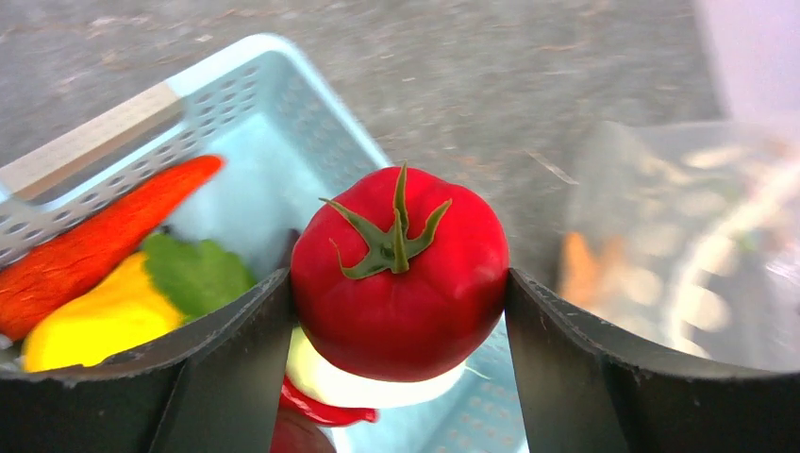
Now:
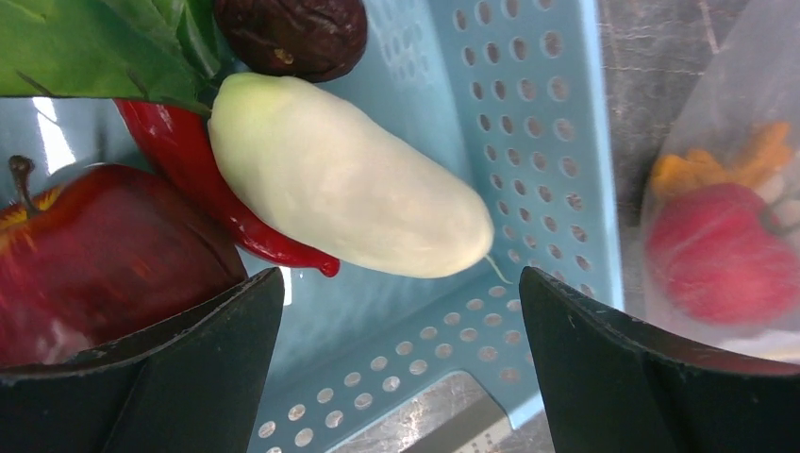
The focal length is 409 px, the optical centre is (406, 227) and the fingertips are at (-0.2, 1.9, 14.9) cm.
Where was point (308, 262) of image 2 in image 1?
[356, 418]
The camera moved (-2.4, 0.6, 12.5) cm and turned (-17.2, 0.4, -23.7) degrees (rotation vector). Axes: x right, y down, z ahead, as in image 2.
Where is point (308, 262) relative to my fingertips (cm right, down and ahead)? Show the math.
In image 1: (356, 418)
Lens distortion: small
Without the rotation = (356, 418) rotated by (17.2, -0.4, 23.7) degrees = (314, 254)
Shift in y = 254 - 262 = -8 px, too small to triangulate
Estimated depth ≈ 17.2 cm
Right of the camera = (x - centre x) × depth / focal length = (308 - 406) × 17.2 / 409 = -4.1 cm
Down from the camera = (y - centre y) × depth / focal length = (262 - 227) × 17.2 / 409 = 1.5 cm
From the fingertips = (right, down, depth) - fingertips = (-4.1, 1.5, 17.2) - (-0.2, 1.9, 14.9) = (-3.9, -0.4, 2.3) cm
Between the fingers? no
